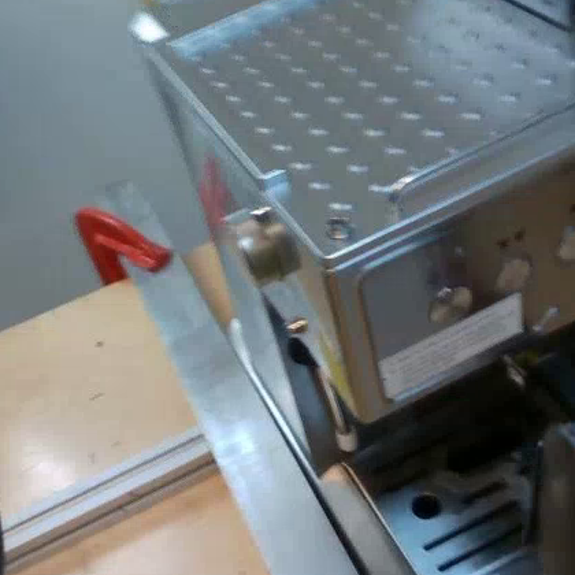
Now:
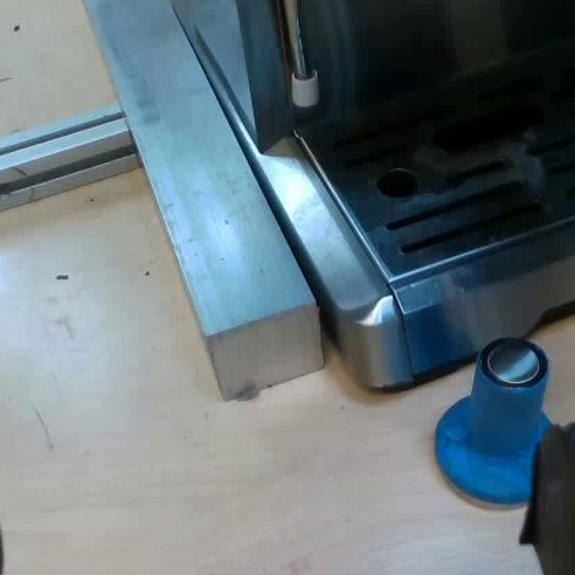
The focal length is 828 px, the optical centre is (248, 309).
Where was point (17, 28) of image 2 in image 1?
[99, 344]
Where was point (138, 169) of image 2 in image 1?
[219, 476]
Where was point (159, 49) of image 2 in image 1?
[226, 383]
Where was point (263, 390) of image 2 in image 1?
out of view
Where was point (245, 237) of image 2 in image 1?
[320, 560]
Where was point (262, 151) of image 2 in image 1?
[319, 475]
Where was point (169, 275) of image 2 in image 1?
[259, 573]
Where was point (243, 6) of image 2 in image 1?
[298, 398]
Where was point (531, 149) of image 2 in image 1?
[520, 469]
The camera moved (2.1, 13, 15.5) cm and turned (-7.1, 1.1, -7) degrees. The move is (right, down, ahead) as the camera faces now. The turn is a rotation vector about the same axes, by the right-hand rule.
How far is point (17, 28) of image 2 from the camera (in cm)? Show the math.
In image 1: (99, 344)
Lens distortion: small
Corrected for the turn = (99, 344) rotated by (7.1, -1.1, 7) degrees = (85, 222)
Shift in y = 222 - 28 = 194 px
Pixels from centre = 222 - 309 = -87 px
Depth = (focal length · move down - pixels from centre · move ahead) / shift = (828 · 13 - (-87) · 15.5) / 194 = (10764 - (-1348.5)) / 194 = 12112.5 / 194 = 62.4 cm
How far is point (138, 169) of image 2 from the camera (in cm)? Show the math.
In image 1: (219, 476)
Lens distortion: small
Corrected for the turn = (219, 476) rotated by (7.1, -1.1, 7) degrees = (190, 366)
Shift in y = 366 - 169 = 197 px
Pixels from centre = 366 - 309 = 57 px
Depth = (focal length · move down - pixels from centre · move ahead) / shift = (828 · 13 - 57 · 15.5) / 197 = (10764 - 883.5) / 197 = 9880.5 / 197 = 50.2 cm
